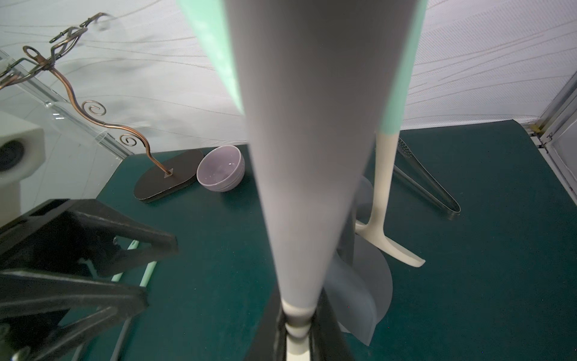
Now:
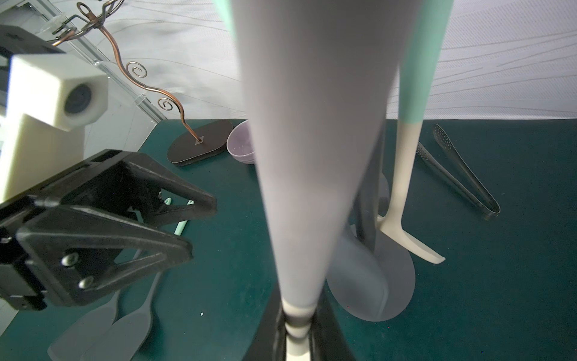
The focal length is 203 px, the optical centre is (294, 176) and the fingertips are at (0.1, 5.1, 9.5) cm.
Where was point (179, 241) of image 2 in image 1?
[131, 290]
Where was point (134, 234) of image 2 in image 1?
[78, 291]
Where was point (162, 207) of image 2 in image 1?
[118, 253]
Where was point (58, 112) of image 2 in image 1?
out of view
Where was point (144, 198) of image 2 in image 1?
[96, 247]
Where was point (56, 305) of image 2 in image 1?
out of view
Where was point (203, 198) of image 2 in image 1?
[161, 238]
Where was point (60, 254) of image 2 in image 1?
out of view
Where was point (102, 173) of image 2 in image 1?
[41, 228]
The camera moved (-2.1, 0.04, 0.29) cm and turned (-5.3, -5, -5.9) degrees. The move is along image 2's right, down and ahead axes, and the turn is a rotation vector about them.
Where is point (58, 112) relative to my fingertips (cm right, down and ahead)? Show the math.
Same point in image 1: out of view, so can't triangulate
Depth: about 10.8 cm
Right of the camera: about -12.7 cm
Down from the camera: about -3.1 cm
Offset = (right, down, depth) - fingertips = (-12.7, -3.1, 10.8) - (0.1, 5.1, 9.5) = (-12.8, -8.2, 1.3) cm
Is that point where the fingertips would close? no
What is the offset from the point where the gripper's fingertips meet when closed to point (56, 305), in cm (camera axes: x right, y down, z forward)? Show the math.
Same point in image 1: out of view, so can't triangulate
Depth: about 13.4 cm
Right of the camera: about -15.8 cm
Down from the camera: about 8.0 cm
Offset = (right, down, depth) - fingertips = (-15.8, 8.0, 13.4) - (0.1, 5.1, 9.5) = (-15.9, 2.9, 3.9) cm
Is that point where the fingertips would close? no
